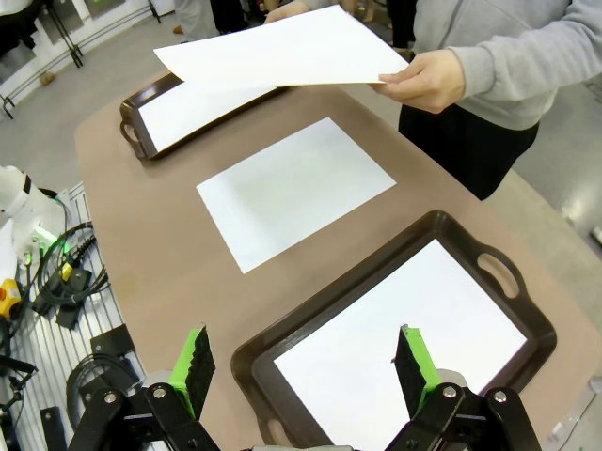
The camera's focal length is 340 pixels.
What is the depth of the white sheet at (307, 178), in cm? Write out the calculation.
Real span ≈ 29.1 cm
Opposite edges: (219, 230), (359, 148)
Span in the image = √((359 - 219)² + (230 - 148)²) = 162 px
Depth = focal length · real span / span in the image = 340 · 29.1 / 162 = 61.1 cm
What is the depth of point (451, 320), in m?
0.430
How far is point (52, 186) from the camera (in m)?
1.902
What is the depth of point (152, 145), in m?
0.680
